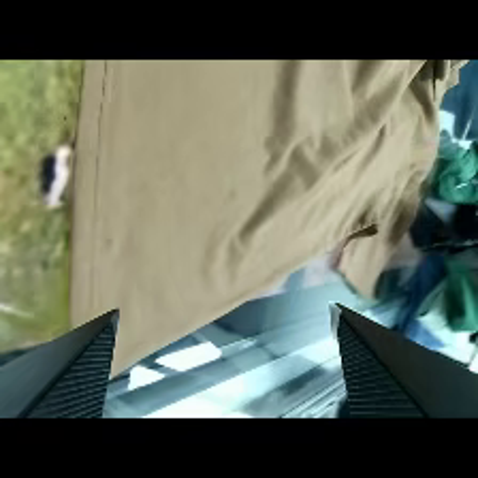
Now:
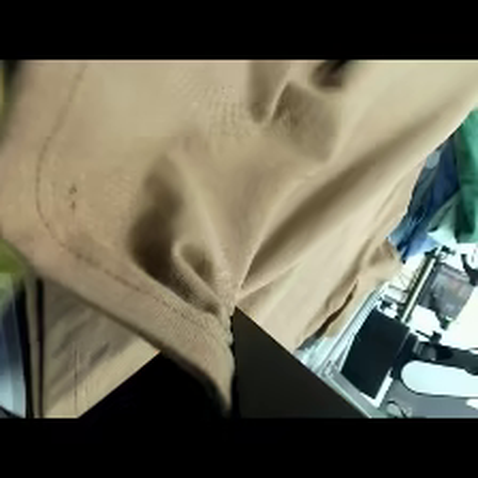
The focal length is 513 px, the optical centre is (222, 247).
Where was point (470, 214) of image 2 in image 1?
[459, 296]
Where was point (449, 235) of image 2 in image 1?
[439, 322]
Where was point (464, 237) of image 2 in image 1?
[455, 324]
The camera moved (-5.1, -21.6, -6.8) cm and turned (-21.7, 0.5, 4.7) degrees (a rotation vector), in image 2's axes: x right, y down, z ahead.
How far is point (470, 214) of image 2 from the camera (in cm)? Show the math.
Match in image 1: (459, 296)
Lens distortion: small
With the camera's turn undone = (459, 296) rotated by (21.7, -0.5, -4.7) degrees = (459, 77)
Shift in y = 77 - 214 = -137 px
Pixels from centre = 77 - 247 = -170 px
Depth = (focal length * move down - pixels from centre * move ahead) / shift = (513 * (-21.6) - (-170) * (-6.8)) / (-137) = (-11080.8 - 1156) / (-137) = -12236.8 / (-137) = 89.3 cm
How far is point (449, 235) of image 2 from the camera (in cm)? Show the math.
Match in image 1: (439, 322)
Lens distortion: small
With the camera's turn undone = (439, 322) rotated by (21.7, -0.5, -4.7) degrees = (436, 107)
Shift in y = 107 - 235 = -128 px
Pixels from centre = 107 - 247 = -140 px
Depth = (focal length * move down - pixels from centre * move ahead) / shift = (513 * (-21.6) - (-140) * (-6.8)) / (-128) = (-11080.8 - 952) / (-128) = -12032.8 / (-128) = 94.0 cm
